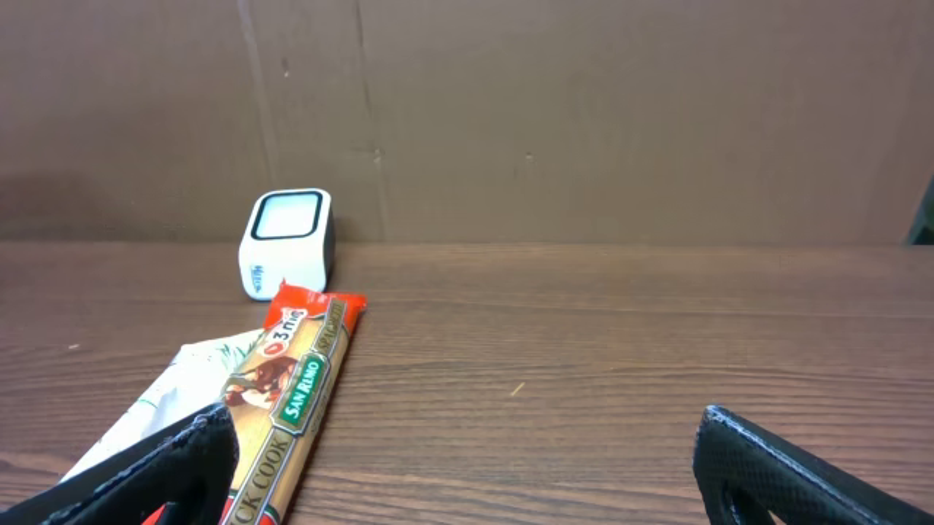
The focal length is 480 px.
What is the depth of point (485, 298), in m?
0.51
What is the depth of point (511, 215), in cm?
63.7
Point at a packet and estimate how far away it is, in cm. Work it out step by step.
Pixel: (280, 385)
Opposite edges: (226, 384), (320, 420)
Apparent size = sqrt((320 - 226)^2 + (420 - 384)^2) = 101 px
True size ≈ 7.3 cm
Depth = focal length * true size / apparent size = 480 * 7.3 / 101 = 34.7 cm
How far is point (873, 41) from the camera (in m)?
0.51
